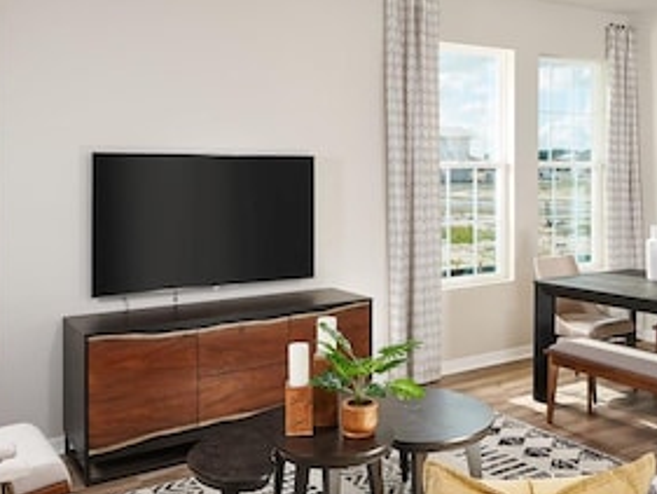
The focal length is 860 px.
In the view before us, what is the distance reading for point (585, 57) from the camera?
21.6 feet

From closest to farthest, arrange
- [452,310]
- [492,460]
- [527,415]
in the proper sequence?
[492,460] → [527,415] → [452,310]

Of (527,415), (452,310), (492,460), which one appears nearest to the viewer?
(492,460)

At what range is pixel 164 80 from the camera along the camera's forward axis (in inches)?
193

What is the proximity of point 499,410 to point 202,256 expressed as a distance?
76.1 inches

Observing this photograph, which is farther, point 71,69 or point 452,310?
point 452,310

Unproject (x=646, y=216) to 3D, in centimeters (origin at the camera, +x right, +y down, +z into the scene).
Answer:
(261, -26, 681)

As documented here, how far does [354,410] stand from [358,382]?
0.34 feet

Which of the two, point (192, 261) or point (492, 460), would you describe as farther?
point (192, 261)

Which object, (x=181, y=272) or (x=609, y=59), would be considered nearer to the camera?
(x=181, y=272)

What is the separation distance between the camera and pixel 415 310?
224 inches

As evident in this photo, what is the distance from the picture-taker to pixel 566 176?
6.63 meters

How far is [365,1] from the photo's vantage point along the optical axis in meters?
5.56

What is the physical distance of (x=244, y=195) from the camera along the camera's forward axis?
508 centimetres

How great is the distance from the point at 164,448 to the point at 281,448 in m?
1.64

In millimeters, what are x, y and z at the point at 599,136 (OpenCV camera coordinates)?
(2178, -884, 6757)

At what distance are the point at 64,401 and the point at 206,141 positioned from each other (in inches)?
62.6

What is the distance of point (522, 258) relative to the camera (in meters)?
6.36

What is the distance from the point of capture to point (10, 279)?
4538mm

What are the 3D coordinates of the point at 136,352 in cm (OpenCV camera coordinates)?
(-89, 51, 424)

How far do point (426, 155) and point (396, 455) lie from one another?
218 centimetres

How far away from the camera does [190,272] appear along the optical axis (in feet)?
16.1

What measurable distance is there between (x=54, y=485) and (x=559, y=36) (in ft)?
16.2
